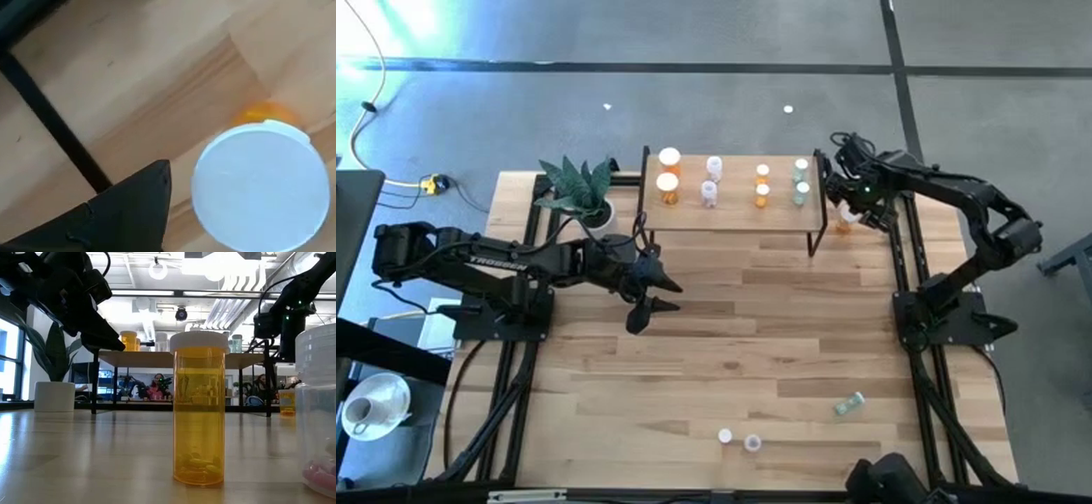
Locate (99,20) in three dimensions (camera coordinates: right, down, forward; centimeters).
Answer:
(-3.4, -5.4, 18.0)

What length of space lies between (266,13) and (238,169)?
0.088m

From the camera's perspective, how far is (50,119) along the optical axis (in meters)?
0.201

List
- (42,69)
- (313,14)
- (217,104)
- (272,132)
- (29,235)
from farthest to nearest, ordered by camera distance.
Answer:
(42,69)
(217,104)
(313,14)
(272,132)
(29,235)

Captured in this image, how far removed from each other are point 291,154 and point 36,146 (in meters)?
0.154

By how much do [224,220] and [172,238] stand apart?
0.094 m

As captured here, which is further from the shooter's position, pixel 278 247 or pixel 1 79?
pixel 1 79

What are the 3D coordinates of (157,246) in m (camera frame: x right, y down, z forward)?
(-0.002, 0.033, 0.096)

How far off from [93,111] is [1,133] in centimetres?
5.7

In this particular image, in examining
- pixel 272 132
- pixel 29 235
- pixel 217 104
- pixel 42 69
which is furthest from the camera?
pixel 42 69

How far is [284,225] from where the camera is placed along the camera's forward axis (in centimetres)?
10.6

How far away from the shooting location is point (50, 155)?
0.206m

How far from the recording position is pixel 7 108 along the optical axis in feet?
0.678

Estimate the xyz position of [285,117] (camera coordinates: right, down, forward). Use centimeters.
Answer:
(6.0, -0.4, 16.5)

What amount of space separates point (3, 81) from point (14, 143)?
3.5 centimetres

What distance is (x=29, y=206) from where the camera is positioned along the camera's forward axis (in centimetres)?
21.8

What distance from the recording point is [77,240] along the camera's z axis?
0.208 ft

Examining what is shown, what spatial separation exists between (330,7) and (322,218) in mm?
101

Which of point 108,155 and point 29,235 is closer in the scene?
point 29,235

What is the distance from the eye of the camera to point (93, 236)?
6.5cm

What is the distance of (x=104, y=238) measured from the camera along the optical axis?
68mm

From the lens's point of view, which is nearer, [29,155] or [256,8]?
[256,8]

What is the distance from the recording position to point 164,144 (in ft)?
0.612
